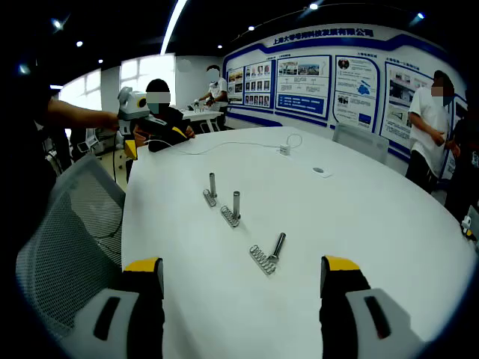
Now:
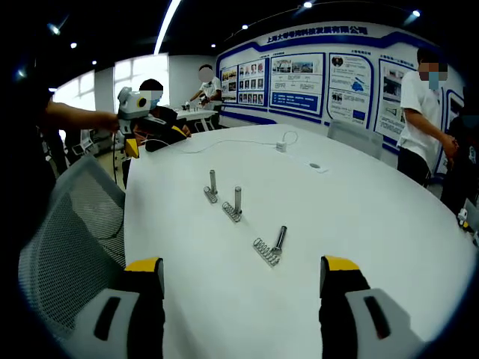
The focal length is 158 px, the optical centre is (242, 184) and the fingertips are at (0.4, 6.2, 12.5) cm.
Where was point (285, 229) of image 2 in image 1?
[284, 236]
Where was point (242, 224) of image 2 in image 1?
[240, 229]
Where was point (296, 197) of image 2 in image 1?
[297, 202]
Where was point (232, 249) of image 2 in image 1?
[228, 255]
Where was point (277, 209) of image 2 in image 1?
[276, 214]
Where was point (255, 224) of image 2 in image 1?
[253, 228]
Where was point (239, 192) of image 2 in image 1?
[238, 196]
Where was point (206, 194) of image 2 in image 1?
[206, 197]
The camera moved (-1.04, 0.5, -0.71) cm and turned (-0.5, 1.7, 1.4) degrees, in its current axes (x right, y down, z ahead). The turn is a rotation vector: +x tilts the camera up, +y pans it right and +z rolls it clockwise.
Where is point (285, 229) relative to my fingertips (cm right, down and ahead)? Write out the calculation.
In image 1: (284, 236)
Lens distortion: small
With the camera's turn undone = (284, 236) rotated by (0.5, -1.7, -1.4) degrees = (280, 233)
Shift in x = 280 - 285 = -5 px, too small to triangulate
Depth ≈ 26.5 cm
Right of the camera ≈ 7.8 cm
Down from the camera ≈ 8.0 cm
Offset = (right, down, depth) - fingertips = (7.8, 8.0, 26.5) - (0.4, 6.2, 12.5) = (7.4, 1.8, 14.0) cm
Is that point where the fingertips would close? no
